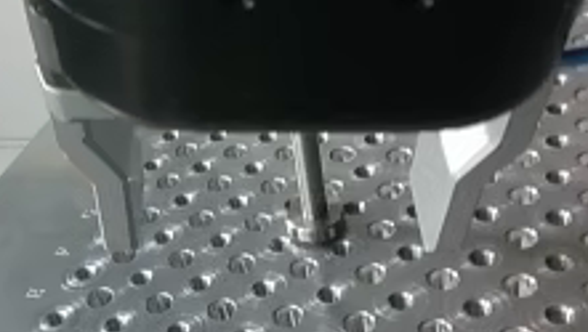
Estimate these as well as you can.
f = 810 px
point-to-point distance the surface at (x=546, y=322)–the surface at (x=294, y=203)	0.090 m
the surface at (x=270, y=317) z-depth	0.230 m
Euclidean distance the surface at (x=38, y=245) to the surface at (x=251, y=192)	0.075 m
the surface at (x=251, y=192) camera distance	0.279 m
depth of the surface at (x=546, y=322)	0.216 m
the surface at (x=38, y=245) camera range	0.270 m
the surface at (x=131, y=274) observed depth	0.252 m
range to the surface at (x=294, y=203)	0.272 m
